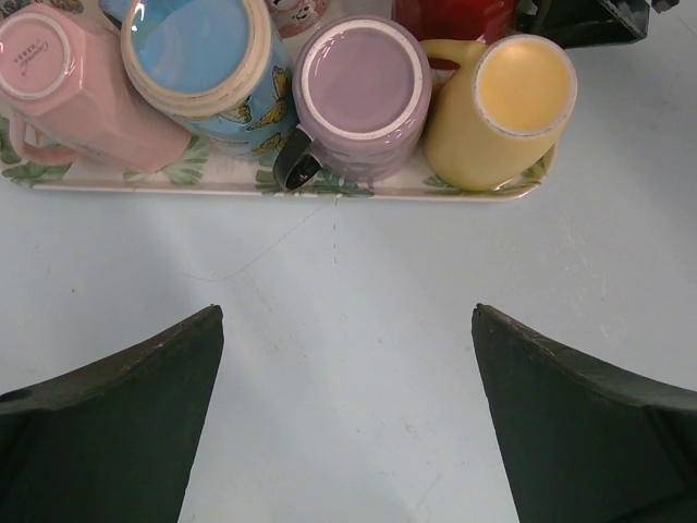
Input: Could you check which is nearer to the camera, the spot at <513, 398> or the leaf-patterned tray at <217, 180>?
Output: The spot at <513, 398>.
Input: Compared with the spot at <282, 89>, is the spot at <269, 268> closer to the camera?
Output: No.
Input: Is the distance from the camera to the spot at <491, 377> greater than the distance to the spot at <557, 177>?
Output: No.
